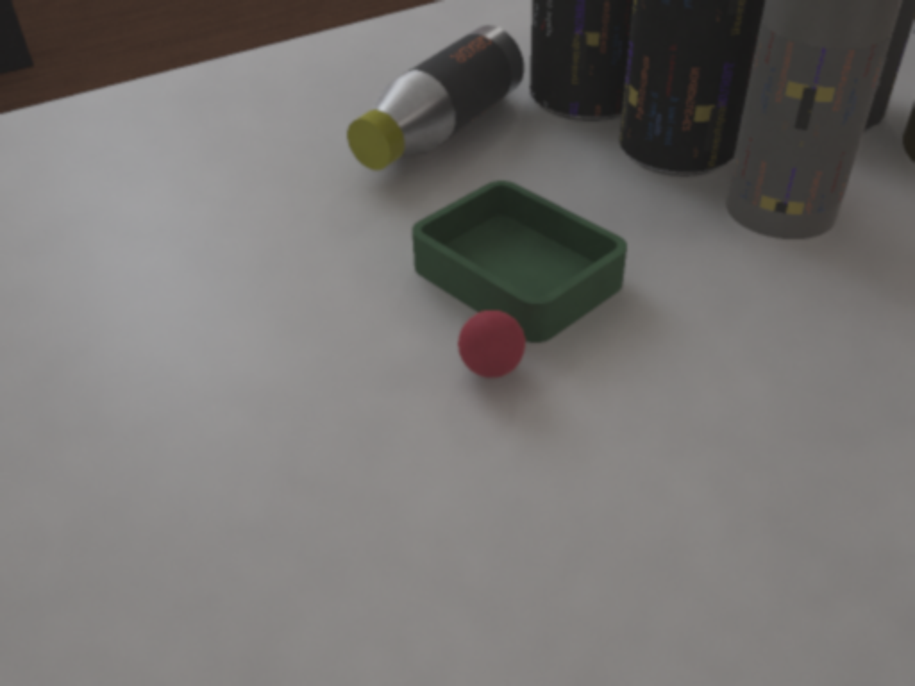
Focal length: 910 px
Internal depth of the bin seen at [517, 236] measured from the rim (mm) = 18 millimeters
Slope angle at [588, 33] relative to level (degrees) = 90 deg
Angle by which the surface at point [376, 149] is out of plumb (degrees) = 0 deg
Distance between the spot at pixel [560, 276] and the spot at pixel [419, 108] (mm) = 136 millimeters
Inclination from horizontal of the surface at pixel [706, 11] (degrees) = 90 deg
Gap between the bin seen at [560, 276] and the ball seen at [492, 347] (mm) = 9 millimeters
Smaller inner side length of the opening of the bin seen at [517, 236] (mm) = 58 millimeters
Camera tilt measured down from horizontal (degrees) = 41 deg
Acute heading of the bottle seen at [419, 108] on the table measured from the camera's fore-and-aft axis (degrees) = 36 deg
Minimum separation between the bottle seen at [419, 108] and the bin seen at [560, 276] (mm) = 59 millimeters
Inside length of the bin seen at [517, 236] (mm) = 77 millimeters
